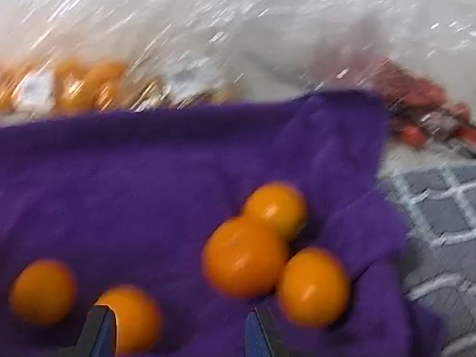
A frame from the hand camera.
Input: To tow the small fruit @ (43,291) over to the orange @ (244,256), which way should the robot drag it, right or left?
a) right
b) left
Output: a
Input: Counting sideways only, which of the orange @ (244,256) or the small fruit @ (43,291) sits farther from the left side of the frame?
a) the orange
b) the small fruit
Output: a
